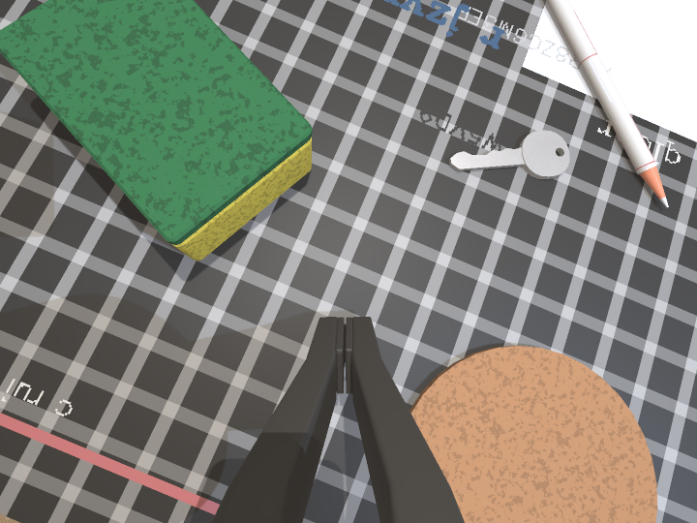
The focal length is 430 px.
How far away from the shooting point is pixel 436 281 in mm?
174

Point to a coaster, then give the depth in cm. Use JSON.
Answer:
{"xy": [536, 441], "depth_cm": 16.2}

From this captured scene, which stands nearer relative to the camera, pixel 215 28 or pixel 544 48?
pixel 215 28

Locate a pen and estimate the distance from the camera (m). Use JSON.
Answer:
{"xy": [608, 95], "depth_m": 0.189}

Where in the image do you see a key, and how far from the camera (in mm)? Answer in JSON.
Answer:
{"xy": [526, 156], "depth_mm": 184}

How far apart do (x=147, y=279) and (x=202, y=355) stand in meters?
0.04

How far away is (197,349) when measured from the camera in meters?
0.16

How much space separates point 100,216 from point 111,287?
0.03 metres

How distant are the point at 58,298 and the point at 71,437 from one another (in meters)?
0.05

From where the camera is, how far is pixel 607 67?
0.20 meters

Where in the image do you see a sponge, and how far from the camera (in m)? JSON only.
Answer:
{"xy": [165, 110], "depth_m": 0.140}

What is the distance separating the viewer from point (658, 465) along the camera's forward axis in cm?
16.8

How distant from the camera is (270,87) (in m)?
0.14

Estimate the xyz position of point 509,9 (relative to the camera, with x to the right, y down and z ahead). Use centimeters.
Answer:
(7.5, -11.8, 20.1)

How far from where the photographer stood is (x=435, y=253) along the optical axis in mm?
176

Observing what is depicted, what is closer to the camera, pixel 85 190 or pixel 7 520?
pixel 85 190

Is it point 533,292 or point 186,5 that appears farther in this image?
point 533,292

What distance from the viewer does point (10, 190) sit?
0.17 metres

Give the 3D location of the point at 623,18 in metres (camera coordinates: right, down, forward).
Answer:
(0.132, -0.116, 0.206)

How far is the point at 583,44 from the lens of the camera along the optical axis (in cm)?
19.2

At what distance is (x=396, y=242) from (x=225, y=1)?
5.11 inches
